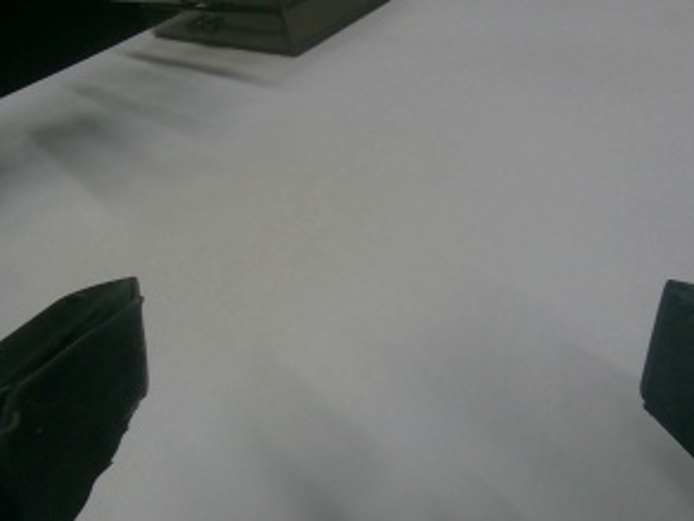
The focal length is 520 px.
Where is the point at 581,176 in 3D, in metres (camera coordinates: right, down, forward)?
(0.097, -0.035, 0.215)

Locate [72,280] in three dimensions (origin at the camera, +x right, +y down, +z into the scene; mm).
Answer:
(-129, 9, 239)

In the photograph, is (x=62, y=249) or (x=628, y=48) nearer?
(x=62, y=249)

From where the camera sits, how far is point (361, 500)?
5.34 inches

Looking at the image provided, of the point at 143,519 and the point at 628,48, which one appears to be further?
the point at 628,48

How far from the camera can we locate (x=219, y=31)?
1.407 feet

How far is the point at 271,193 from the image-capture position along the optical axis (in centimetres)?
25.8

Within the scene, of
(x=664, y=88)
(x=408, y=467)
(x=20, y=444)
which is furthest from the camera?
(x=664, y=88)

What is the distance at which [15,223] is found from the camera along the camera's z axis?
0.952 ft

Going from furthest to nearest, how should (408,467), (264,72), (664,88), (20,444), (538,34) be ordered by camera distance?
1. (264,72)
2. (538,34)
3. (664,88)
4. (408,467)
5. (20,444)

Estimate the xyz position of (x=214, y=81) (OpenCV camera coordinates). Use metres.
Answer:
(-0.100, -0.135, 0.389)

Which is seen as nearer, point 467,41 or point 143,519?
point 143,519

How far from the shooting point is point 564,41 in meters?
0.312

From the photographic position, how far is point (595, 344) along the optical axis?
0.510ft

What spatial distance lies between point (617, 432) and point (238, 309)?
134 millimetres

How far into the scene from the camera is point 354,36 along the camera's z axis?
1.310ft

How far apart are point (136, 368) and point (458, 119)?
229mm

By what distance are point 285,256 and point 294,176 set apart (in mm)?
63

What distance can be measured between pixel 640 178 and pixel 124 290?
0.199 metres

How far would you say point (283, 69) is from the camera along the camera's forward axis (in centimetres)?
37.7

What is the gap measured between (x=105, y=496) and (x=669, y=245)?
20.1 cm

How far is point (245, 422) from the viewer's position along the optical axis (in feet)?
0.531
